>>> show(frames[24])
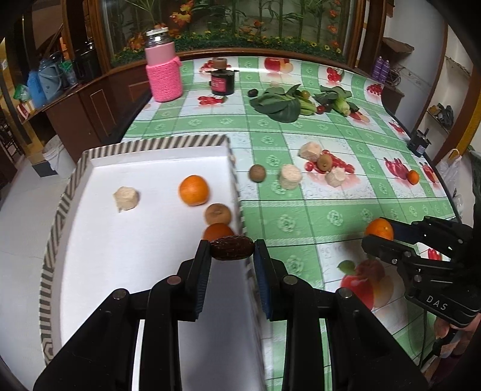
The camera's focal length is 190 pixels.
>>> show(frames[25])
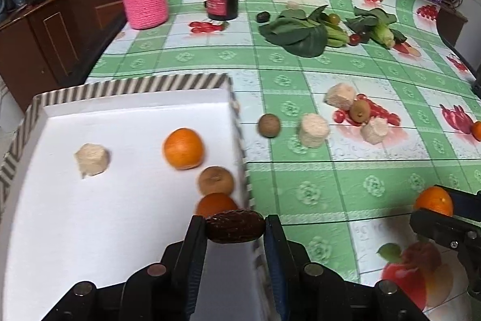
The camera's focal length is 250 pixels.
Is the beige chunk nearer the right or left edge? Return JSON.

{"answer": "left"}

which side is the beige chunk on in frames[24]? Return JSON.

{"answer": "left"}

